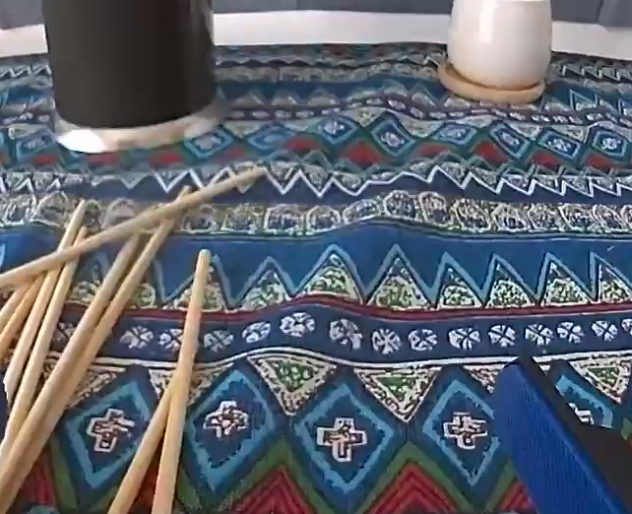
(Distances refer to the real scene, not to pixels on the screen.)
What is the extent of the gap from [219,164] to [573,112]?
0.26m

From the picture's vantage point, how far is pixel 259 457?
0.17 meters

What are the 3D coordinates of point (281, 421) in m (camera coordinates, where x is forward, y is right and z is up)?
(0.179, -0.010, -0.050)

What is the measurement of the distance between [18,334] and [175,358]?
0.203ft

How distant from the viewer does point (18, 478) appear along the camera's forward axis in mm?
151

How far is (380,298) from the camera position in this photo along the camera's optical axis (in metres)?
0.23

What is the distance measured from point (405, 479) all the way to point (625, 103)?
1.256 ft

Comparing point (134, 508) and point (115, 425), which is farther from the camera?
point (115, 425)

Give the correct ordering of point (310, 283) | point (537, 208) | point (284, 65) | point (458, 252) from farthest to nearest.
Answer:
point (284, 65) > point (537, 208) > point (458, 252) > point (310, 283)

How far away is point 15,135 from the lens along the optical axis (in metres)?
0.35

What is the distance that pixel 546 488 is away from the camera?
0.09m

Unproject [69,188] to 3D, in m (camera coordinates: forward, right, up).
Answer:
(0.289, -0.125, 0.034)

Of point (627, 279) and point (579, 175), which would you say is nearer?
point (627, 279)

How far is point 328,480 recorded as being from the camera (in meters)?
0.16

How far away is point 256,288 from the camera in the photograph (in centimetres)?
23.5

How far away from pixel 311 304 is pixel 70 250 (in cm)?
10.6

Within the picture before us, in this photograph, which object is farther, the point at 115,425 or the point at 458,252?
the point at 458,252

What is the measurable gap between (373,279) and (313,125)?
5.86 inches

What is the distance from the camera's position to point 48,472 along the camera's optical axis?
0.16m

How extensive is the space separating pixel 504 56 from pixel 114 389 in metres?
0.34

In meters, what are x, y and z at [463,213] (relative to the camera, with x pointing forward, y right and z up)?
(0.280, 0.070, 0.020)

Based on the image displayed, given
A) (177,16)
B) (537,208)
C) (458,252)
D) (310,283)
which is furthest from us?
(177,16)

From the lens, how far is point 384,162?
32.7 cm
